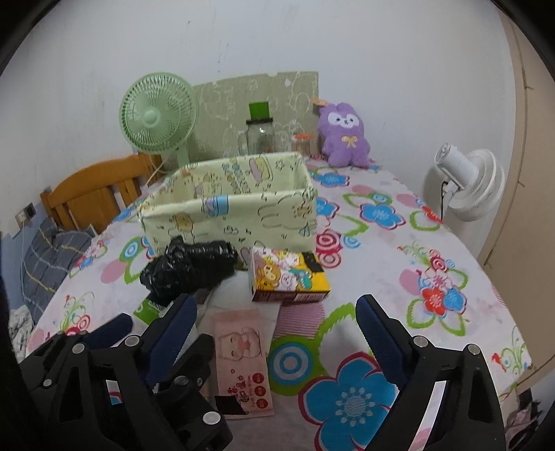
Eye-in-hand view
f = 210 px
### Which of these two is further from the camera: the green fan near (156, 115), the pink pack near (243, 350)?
The green fan sits farther back.

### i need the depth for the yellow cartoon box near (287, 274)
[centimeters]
Its depth is about 18.7 centimeters.

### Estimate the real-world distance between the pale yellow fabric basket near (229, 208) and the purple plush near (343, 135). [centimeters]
It's about 44.5 centimeters.

